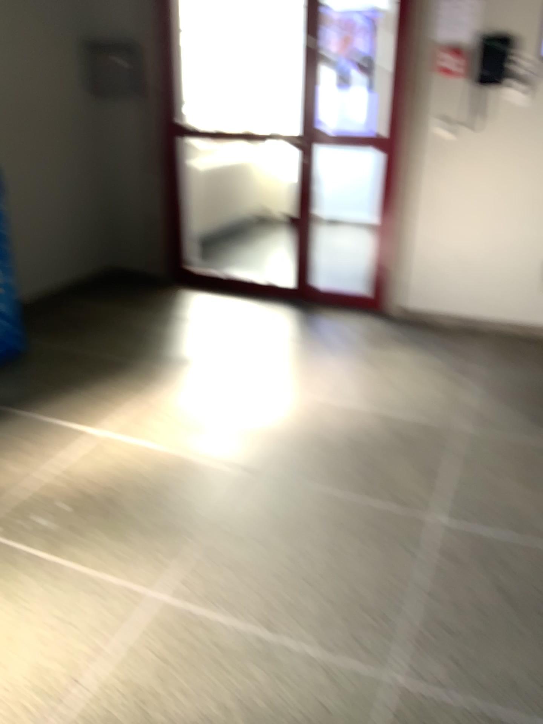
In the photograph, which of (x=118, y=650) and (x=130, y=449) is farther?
(x=130, y=449)

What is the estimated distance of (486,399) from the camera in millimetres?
2936

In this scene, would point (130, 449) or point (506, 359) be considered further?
point (506, 359)

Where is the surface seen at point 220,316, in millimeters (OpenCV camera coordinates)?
(-341, -282, 3979)

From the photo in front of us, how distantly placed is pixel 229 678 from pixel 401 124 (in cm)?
309

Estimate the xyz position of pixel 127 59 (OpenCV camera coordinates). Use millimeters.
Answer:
(-975, -2016, 4078)

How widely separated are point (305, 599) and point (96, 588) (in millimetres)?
614

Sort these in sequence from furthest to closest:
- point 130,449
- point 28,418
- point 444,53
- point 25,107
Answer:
point 25,107 → point 444,53 → point 28,418 → point 130,449

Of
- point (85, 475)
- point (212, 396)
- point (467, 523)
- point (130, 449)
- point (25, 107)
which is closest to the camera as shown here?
point (467, 523)

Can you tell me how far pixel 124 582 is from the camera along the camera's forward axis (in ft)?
5.93

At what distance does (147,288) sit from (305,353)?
62.6 inches

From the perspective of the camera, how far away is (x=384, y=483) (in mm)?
2297

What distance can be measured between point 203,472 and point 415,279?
212 centimetres

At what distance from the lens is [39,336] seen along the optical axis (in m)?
3.57

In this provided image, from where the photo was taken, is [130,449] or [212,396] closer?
[130,449]

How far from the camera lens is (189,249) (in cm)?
472

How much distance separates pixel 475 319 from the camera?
12.4ft

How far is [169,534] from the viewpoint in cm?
201

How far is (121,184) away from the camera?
14.8 ft

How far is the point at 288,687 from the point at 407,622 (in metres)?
0.39

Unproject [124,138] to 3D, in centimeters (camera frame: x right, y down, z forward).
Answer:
(-106, -159, 437)

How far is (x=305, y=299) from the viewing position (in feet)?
13.9

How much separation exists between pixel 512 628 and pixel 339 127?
2.99 metres
